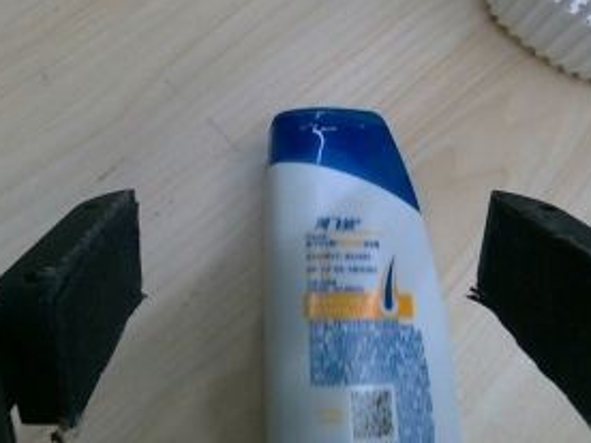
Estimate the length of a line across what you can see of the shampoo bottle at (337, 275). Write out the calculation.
True size ≈ 5.5 cm
Endpoints: (266, 275), (435, 275)
Apparent size = 435 - 266 = 169 px
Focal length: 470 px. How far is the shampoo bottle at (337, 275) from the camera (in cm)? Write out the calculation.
Depth = focal length * true size / apparent size = 470 * 5.5 / 169 = 15.3 cm
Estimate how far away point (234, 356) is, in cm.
16.6
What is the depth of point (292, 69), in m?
0.204
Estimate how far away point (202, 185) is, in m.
0.185
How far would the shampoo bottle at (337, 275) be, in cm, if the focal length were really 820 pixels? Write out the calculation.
Depth = focal length * true size / apparent size = 820 * 5.5 / 169 = 26.7 cm
